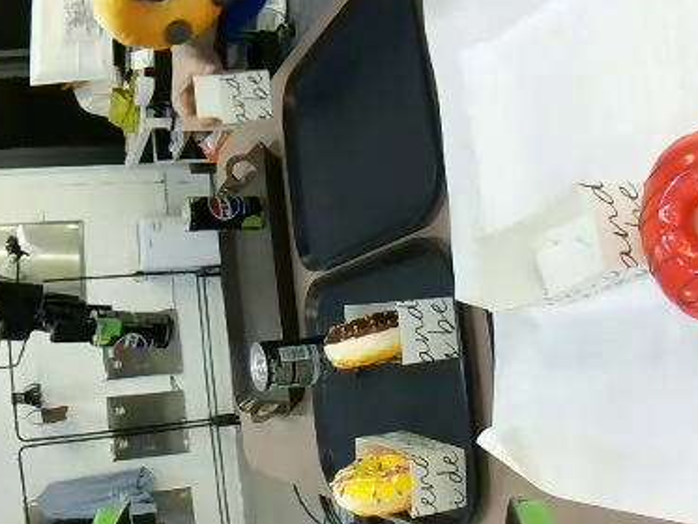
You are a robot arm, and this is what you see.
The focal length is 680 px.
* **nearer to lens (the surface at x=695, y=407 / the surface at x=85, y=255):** the surface at x=695, y=407
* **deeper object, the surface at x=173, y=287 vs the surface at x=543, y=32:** the surface at x=173, y=287
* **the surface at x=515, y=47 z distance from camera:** 0.47 m
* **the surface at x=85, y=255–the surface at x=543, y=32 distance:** 4.21 m
